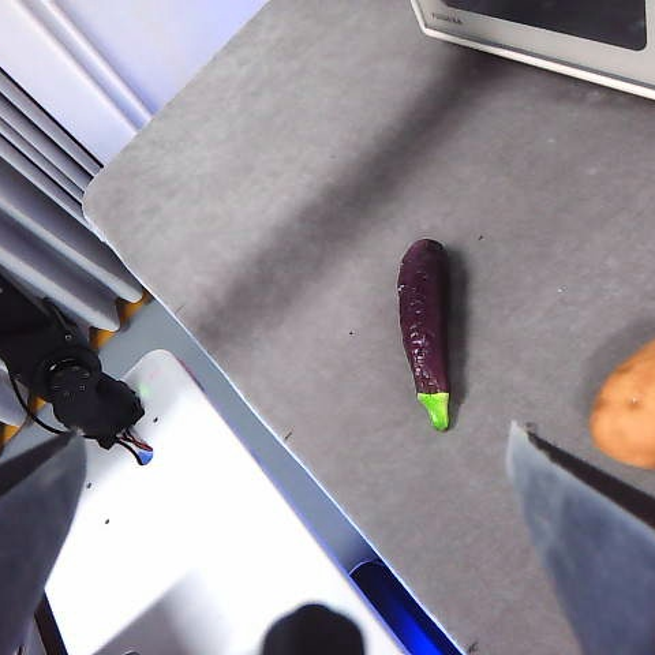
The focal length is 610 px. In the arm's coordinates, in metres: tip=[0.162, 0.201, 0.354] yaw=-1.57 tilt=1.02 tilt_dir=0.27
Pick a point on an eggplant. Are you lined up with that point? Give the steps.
Eggplant: at (425, 321)
Going straight down, the gripper lands at: (510, 646)
Gap right in the picture ≈ -0.020 m
Gap up in the picture ≈ 0.227 m
Picture right, in the arm's axes = (cos(yaw), sin(yaw)) = (cos(-1.57), sin(-1.57)) = (0.001, -1.000)
Picture up, in the arm's axes = (-sin(yaw), cos(yaw)) = (1.000, 0.001)
Move = gap right · picture right + gap up · picture up = -0.020 · (0.001, -1.000) + 0.227 · (1.000, 0.001) = (0.227, 0.020) m
Goal = tip + move = (0.162, 0.201) + (0.227, 0.020) = (0.389, 0.221) m
Distance to move = √(0.227² + 0.020²) = 0.228 m
Lined up (within 0.02 m)? 0.228 ≥ 0.02, so no
